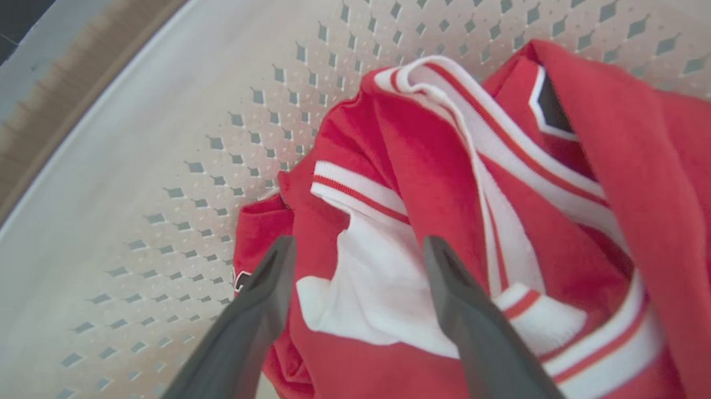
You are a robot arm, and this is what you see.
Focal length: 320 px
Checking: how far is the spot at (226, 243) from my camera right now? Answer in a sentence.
The camera is 17.7 cm from the spot at (226, 243).
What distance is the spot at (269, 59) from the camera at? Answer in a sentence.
It's 12.1 cm away.
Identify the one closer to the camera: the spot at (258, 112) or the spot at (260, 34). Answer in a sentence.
The closer one is the spot at (260, 34).
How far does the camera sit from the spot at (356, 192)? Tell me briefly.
Around 12.3 cm.
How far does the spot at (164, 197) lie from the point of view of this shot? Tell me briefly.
About 12.6 cm from the camera.
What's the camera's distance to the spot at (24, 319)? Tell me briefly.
About 10.2 cm from the camera.
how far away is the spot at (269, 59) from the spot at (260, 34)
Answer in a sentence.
They're about 1.0 cm apart.
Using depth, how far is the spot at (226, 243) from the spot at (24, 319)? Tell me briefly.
Looks like 8.6 cm.
